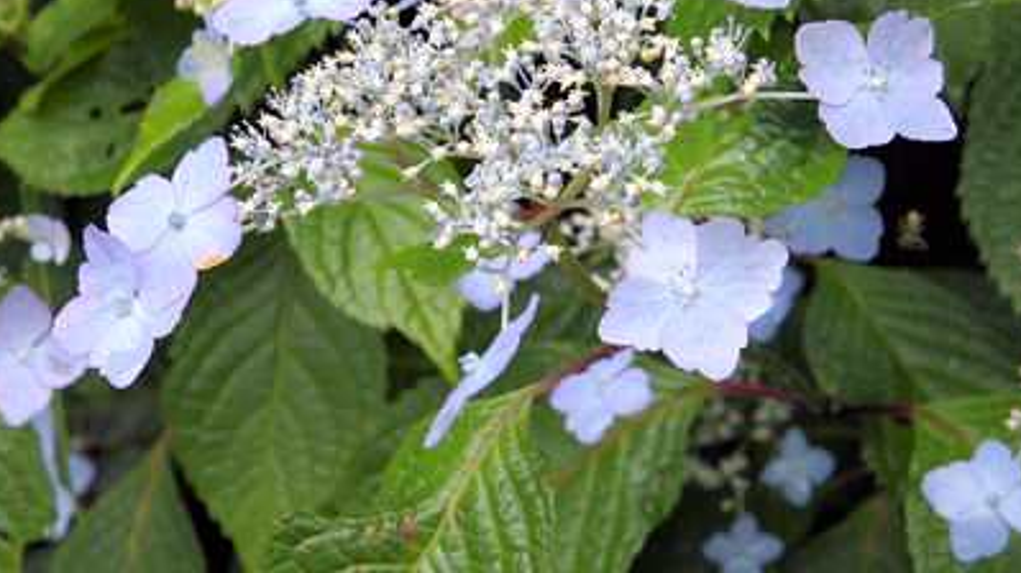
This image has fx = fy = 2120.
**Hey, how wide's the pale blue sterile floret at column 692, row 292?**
That'd be about 2.7cm.

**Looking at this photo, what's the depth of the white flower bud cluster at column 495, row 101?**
28.6cm.

